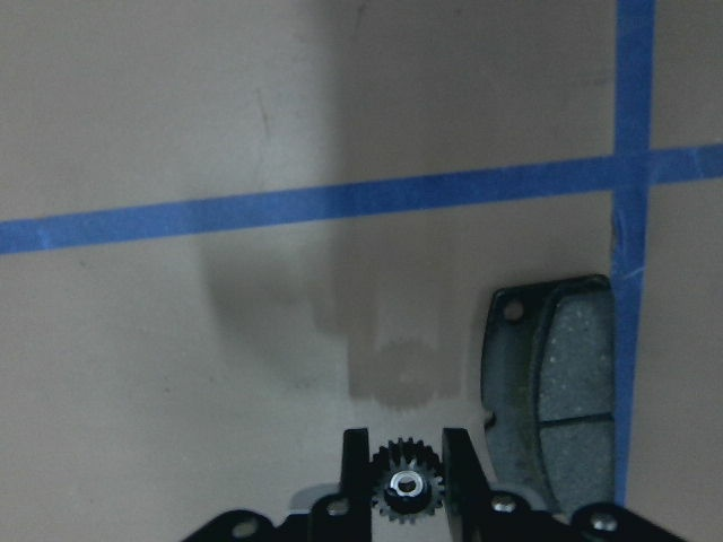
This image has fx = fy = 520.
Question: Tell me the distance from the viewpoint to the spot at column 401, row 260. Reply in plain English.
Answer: In camera coordinates, the spot at column 401, row 260 has a depth of 0.158 m.

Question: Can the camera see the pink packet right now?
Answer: no

